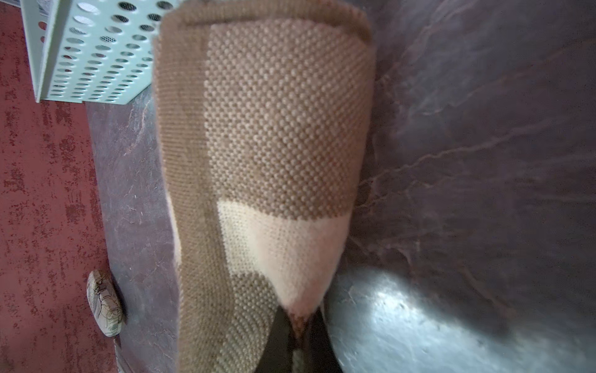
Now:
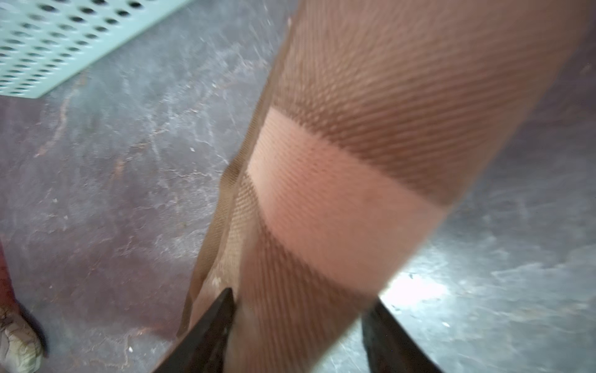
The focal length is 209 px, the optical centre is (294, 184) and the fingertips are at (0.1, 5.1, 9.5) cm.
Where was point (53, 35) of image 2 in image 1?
[128, 47]
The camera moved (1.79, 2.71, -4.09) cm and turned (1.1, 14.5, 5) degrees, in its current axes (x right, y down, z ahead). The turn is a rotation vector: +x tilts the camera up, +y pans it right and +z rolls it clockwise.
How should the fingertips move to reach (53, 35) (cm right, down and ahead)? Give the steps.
In image 1: (128, 47)
Lens distortion: small
Corrected for the turn = (128, 47) rotated by (-1.1, -14.5, -5) degrees = (4, 34)
Shift in x = 4 - 53 = -49 px
Pixels from centre = 4 - 294 = -290 px
Depth = (focal length * move right - pixels from centre * move ahead) / shift = (209 * 1.79 - (-290) * (-4.09)) / (-49) = (374.11 - 1186.1) / (-49) = -811.99 / (-49) = 16.6 cm
Right of the camera ~ -19.2 cm
Down from the camera ~ -11.0 cm
Offset = (right, down, depth) - fingertips = (-19.2, -11.0, 16.6) - (0.1, 5.1, 9.5) = (-19.3, -16.1, 7.1) cm
Would the fingertips close on that exact spot? no
